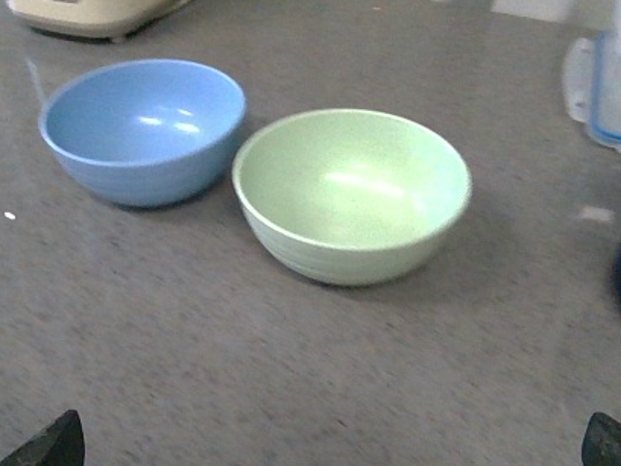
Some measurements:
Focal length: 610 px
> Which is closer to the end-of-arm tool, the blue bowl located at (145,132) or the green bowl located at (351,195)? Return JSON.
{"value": "green bowl"}
